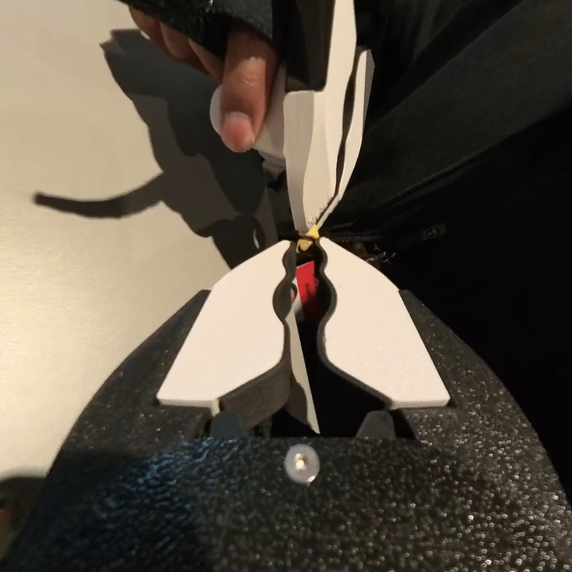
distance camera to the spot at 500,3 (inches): 7
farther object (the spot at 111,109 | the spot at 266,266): spot at 111,109
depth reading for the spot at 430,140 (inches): 8
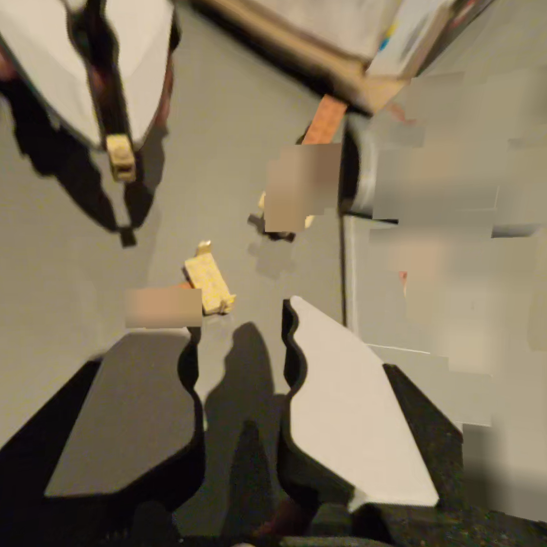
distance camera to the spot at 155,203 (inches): 9
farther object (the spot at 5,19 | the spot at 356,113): spot at 356,113
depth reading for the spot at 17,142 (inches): 9
